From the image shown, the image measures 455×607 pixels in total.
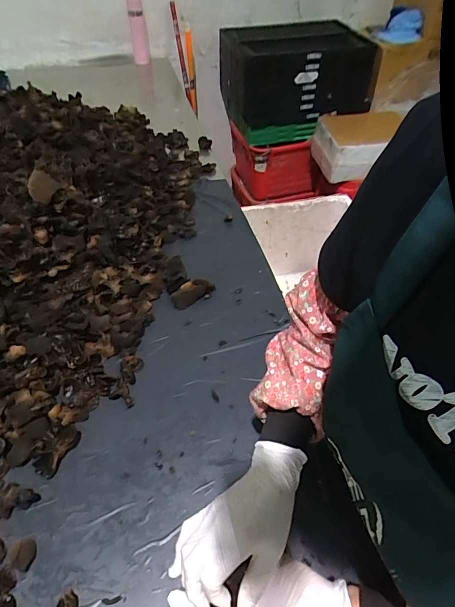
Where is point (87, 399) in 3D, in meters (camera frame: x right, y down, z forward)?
(-0.218, 0.149, 0.582)

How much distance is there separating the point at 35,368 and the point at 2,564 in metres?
0.25

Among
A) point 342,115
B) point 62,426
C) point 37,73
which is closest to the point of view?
point 62,426

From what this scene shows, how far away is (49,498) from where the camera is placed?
0.50m

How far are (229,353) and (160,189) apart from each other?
491mm

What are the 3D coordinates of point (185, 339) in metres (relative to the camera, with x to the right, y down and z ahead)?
(-0.075, 0.065, 0.666)

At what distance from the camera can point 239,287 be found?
741 millimetres

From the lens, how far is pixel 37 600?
42.5cm

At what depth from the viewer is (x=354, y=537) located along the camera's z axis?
1.490ft

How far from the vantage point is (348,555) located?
17.46 inches

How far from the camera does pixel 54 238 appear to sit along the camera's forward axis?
2.283 ft

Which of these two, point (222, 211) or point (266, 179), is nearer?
point (222, 211)

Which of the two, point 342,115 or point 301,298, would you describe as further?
point 342,115

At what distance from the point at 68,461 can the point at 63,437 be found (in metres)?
0.04

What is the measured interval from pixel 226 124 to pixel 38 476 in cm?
186.1

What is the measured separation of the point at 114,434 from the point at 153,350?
6.15 inches

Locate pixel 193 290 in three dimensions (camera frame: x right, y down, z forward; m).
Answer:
(-0.066, -0.025, 0.719)

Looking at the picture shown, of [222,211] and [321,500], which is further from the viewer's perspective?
[222,211]

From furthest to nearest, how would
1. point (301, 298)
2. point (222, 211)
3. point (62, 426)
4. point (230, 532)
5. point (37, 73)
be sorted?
point (37, 73)
point (222, 211)
point (62, 426)
point (301, 298)
point (230, 532)

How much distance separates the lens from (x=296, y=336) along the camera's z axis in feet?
1.52

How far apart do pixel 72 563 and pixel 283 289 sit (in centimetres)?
109.6

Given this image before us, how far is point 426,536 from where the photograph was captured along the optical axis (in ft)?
0.84

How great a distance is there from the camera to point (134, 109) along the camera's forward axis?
4.008 ft
